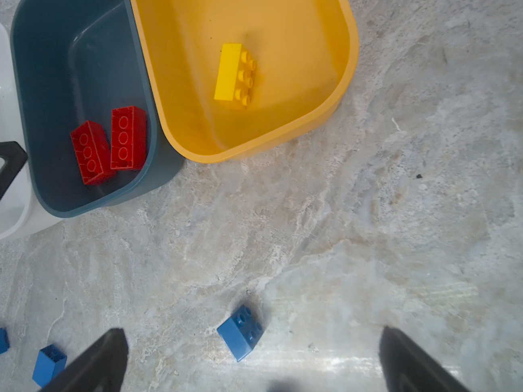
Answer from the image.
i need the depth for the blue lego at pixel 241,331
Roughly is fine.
Around 24 cm.
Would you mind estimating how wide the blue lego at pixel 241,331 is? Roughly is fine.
3 cm
